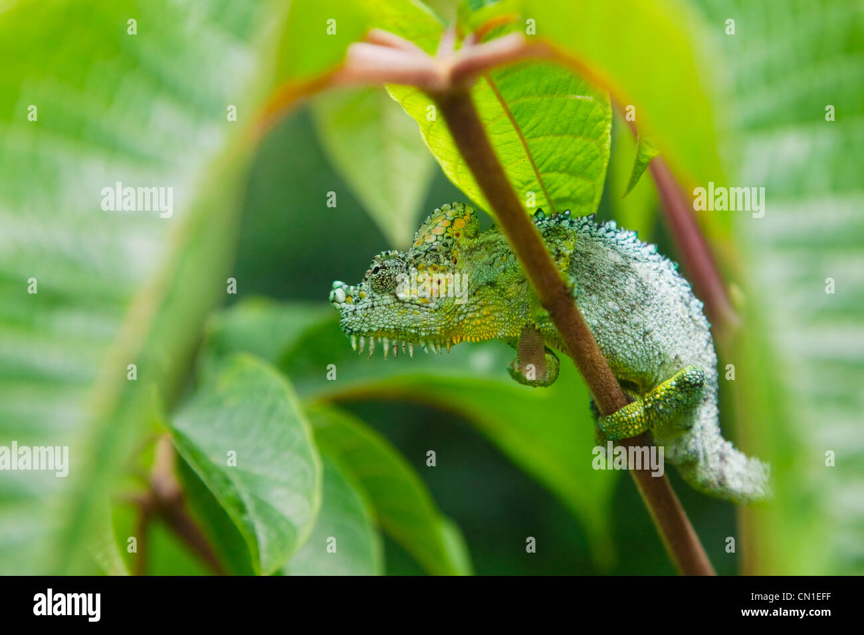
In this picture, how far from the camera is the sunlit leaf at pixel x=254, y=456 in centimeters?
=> 22.3 centimeters.
